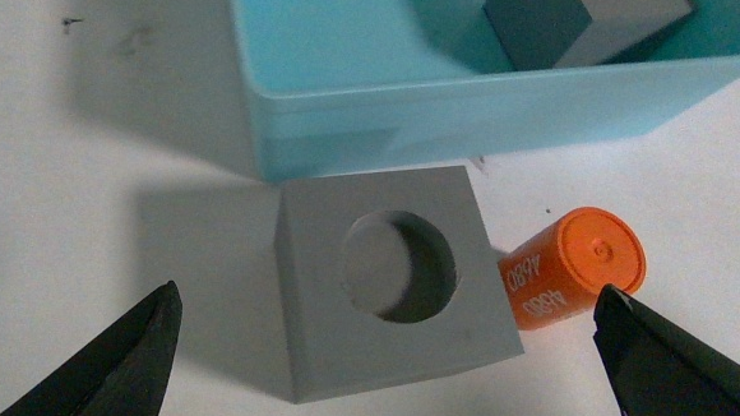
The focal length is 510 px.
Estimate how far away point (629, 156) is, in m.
0.367
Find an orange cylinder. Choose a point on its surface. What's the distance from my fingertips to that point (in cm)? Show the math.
Where the fingertips would meet: at (375, 289), depth ≈ 10.2 cm
Orange cylinder: at (554, 277), depth ≈ 23.6 cm
Ahead = object depth − fingertip depth = 23.6 − 10.2 = 13.4 cm
Right of the fingertips ≈ 9.5 cm
Down from the fingertips ≈ 2.3 cm
Distance = √(ahead² + right² + down²) = √(13.4² + 9.5² + 2.3²) = 16.6 cm
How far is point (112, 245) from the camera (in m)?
0.281
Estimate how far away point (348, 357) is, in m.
0.193
